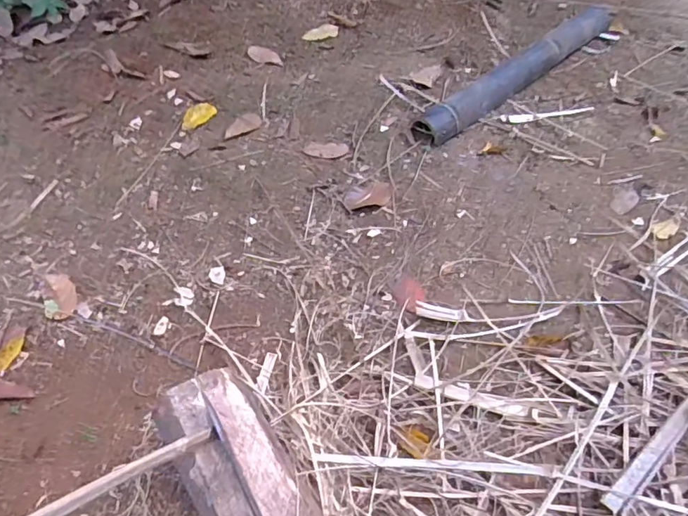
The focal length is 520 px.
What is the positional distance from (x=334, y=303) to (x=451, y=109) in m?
0.621

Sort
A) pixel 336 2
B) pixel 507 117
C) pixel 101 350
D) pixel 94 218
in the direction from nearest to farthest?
pixel 101 350
pixel 94 218
pixel 507 117
pixel 336 2

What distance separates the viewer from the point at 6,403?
81.0cm

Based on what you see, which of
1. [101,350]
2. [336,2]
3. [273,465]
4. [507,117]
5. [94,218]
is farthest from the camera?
[336,2]

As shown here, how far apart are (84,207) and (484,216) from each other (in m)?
0.844

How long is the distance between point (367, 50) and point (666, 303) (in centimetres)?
105.1

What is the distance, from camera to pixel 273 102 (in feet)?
4.478

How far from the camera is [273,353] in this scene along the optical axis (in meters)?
0.880

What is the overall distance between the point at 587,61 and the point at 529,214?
2.407ft

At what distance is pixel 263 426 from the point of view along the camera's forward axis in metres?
0.706

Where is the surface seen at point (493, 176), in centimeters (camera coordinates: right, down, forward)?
(34.8, -18.9, 120.0)

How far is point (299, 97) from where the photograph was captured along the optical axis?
1.385m

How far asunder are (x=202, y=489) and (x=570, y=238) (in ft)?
2.799

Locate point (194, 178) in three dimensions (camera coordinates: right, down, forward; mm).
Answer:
(-334, -176, 1178)

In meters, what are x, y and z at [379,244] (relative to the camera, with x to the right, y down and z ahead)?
(0.074, -0.026, 1.052)

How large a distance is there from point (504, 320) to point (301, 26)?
1.157 metres

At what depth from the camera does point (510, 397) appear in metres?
0.822

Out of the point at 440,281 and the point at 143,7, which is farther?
the point at 143,7

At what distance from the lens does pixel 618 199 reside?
1170 millimetres

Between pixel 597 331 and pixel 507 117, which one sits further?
pixel 507 117

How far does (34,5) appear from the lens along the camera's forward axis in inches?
66.42

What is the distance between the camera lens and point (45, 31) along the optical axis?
5.412 ft
